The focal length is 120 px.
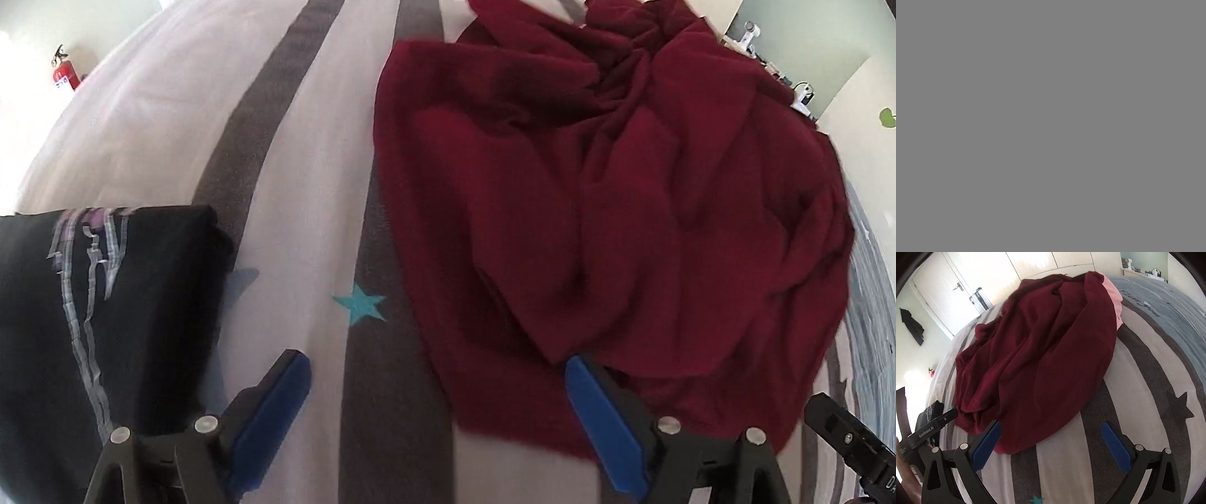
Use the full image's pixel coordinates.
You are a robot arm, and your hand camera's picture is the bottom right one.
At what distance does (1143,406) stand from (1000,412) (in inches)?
7.48

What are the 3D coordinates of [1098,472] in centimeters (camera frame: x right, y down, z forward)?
(5.3, 10.1, 9.6)

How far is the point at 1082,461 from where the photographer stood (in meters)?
0.110

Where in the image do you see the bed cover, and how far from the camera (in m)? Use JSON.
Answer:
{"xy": [1138, 388], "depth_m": 0.128}

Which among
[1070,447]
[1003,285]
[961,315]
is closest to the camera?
[1070,447]

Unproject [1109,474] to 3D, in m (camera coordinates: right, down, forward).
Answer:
(0.067, 0.103, 0.091)

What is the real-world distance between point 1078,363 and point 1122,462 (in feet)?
0.338

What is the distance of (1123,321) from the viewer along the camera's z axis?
0.633 ft

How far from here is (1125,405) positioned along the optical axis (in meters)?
0.124

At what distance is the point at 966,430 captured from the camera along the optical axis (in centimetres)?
17.3

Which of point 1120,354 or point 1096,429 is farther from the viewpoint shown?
point 1120,354

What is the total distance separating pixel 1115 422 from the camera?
119mm

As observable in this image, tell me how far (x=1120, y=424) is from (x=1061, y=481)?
0.098 meters

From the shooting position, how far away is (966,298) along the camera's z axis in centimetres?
110.0

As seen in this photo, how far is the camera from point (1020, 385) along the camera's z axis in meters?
0.148

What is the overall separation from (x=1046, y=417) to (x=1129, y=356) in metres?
0.153

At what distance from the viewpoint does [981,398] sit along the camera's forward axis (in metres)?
0.153

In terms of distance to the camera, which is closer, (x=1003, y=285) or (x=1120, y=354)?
(x=1120, y=354)
